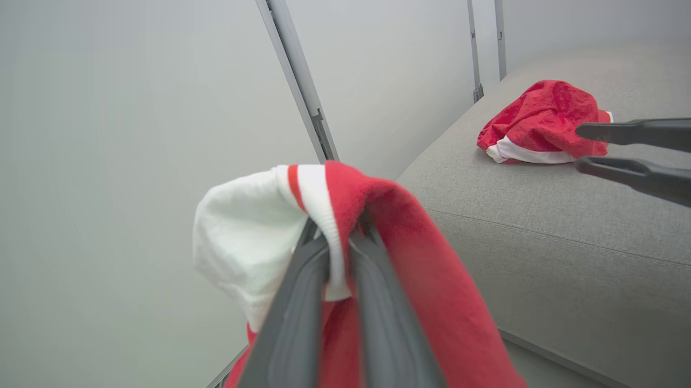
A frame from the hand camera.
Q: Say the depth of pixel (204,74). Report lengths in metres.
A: 0.515 m
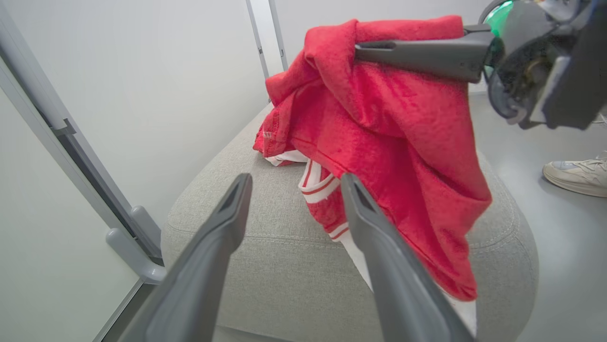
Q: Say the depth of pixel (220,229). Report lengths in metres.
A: 0.077 m
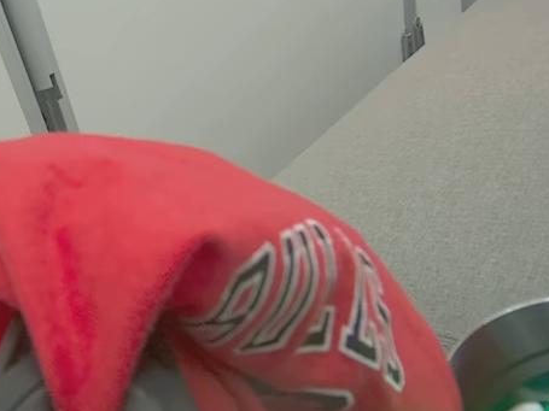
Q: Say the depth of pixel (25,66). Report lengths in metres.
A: 0.679 m
